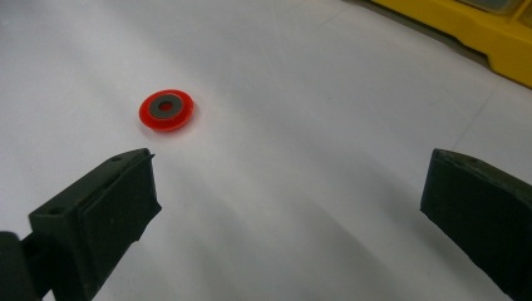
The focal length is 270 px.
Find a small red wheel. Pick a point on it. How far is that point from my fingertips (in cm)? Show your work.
Where the fingertips would meet: at (287, 166), depth: about 11.2 cm
Small red wheel: at (167, 108), depth: about 15.0 cm
Ahead = object depth - fingertip depth = 15.0 - 11.2 = 3.8 cm
Right of the fingertips: about -6.3 cm
Down from the fingertips: about -3.0 cm
Straight-line distance = sqrt(ahead^2 + right^2 + down^2) = sqrt(3.8^2 + (-6.3)^2 + (-3.0)^2) = 7.9 cm
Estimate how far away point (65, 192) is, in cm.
6.3
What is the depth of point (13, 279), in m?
0.046
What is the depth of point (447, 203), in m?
0.082
